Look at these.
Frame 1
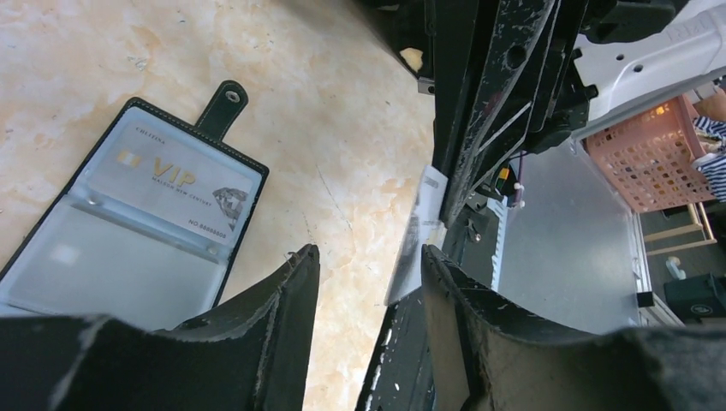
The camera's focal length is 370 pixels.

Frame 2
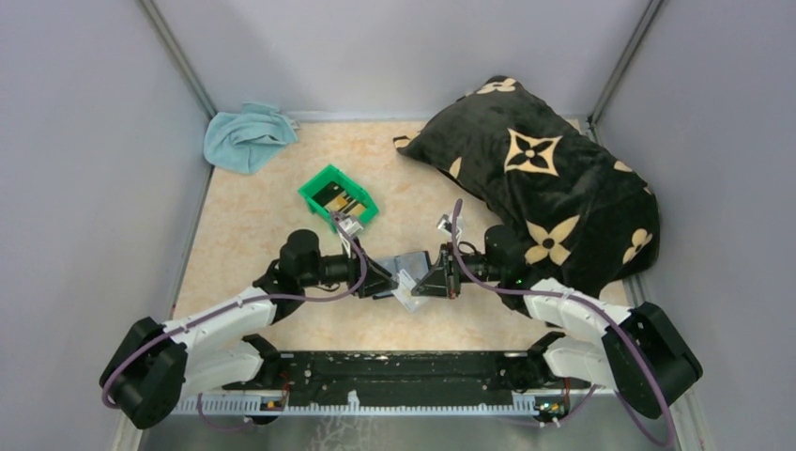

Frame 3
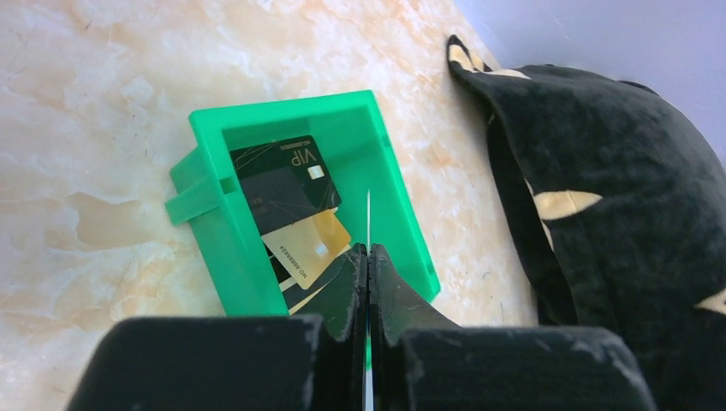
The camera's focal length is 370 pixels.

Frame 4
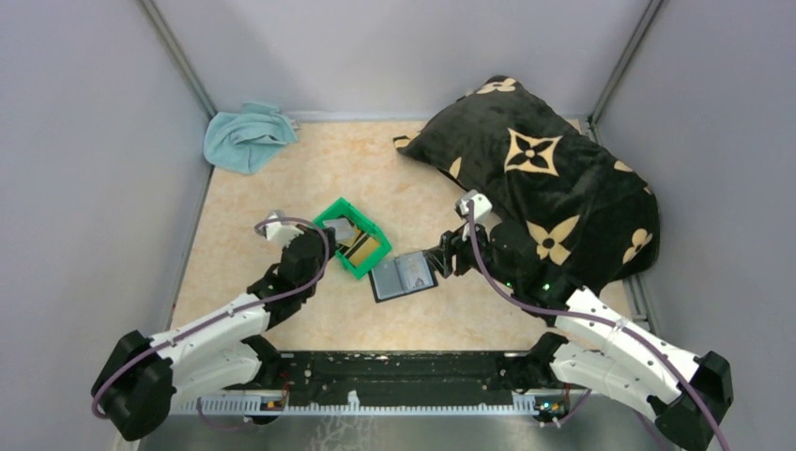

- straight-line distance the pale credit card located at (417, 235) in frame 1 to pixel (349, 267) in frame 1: 0.159 m.
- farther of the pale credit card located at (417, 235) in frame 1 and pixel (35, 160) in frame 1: Pixel (35, 160) in frame 1.
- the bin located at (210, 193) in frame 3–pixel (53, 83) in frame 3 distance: 0.109 m.
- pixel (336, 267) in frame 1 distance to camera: 0.305 m.
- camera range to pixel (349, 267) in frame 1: 0.314 m.
